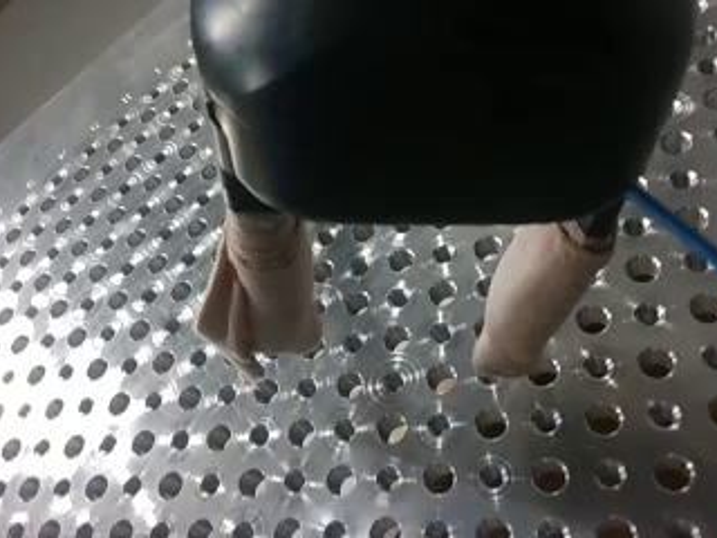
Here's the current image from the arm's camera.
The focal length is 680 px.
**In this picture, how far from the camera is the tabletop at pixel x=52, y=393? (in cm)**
24.8 cm

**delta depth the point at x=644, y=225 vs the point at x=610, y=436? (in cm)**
2.6 cm

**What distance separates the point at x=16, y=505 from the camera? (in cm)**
22.7 cm

